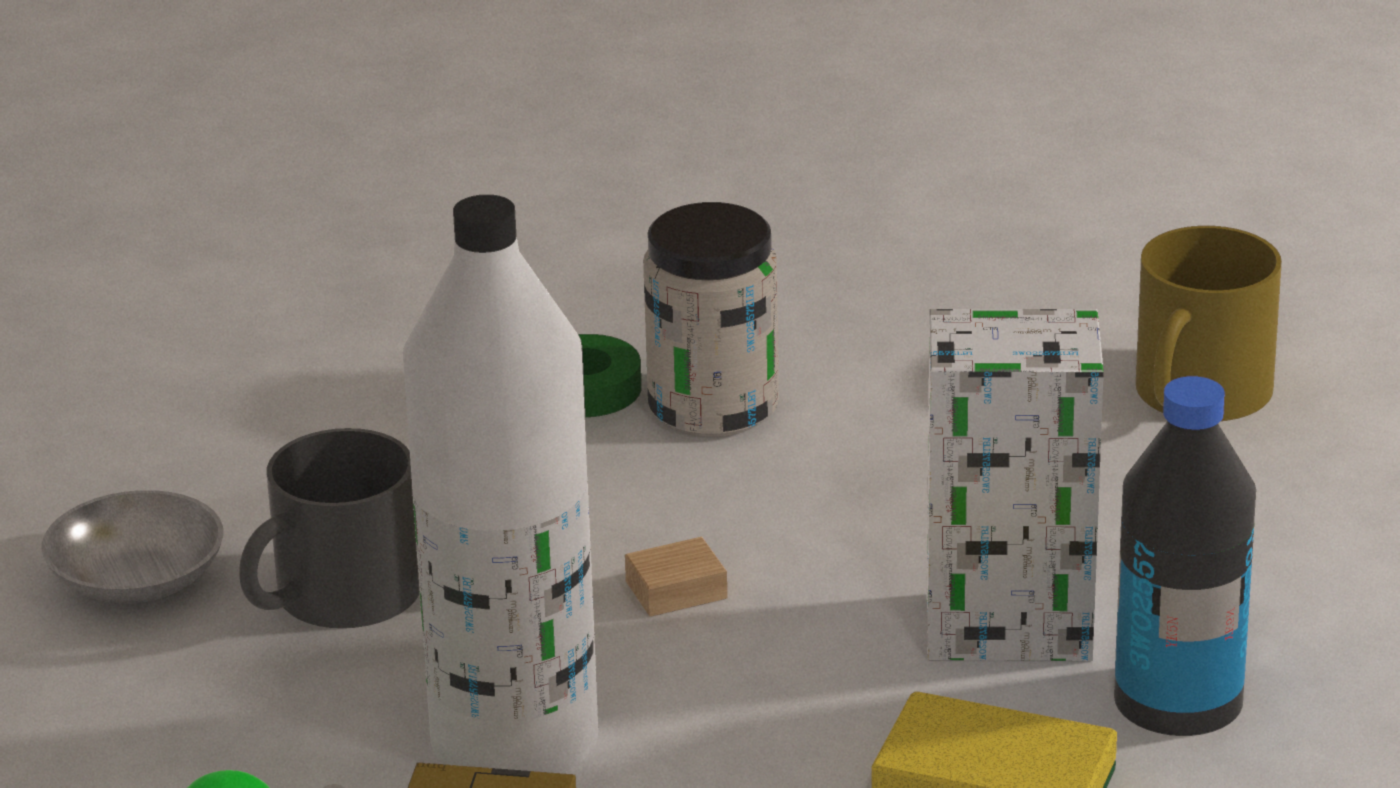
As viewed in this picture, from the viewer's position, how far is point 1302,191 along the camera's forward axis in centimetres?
250.1

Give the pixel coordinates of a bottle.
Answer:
(501, 508)

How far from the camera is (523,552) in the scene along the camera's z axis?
6.221 feet

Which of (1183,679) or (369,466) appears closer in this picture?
(1183,679)

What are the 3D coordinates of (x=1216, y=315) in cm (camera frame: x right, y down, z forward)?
(29.9, -4.5, 221.9)

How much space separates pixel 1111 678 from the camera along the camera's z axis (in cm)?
203.5

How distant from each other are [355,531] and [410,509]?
0.04 m

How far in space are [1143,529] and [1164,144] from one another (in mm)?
673

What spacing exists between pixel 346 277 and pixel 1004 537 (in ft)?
1.93

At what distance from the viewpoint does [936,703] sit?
6.485ft

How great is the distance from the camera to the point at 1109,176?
2.52m

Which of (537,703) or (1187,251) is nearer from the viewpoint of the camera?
(537,703)

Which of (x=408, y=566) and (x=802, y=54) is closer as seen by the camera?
(x=408, y=566)

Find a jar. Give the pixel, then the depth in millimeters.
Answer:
(711, 319), 2206 millimeters

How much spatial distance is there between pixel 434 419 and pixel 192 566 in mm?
323

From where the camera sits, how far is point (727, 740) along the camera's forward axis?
1995 mm

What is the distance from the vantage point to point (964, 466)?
198.9 centimetres

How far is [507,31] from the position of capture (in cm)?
273.5

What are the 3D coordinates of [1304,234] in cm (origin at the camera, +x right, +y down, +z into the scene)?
(38.7, -10.2, 245.1)
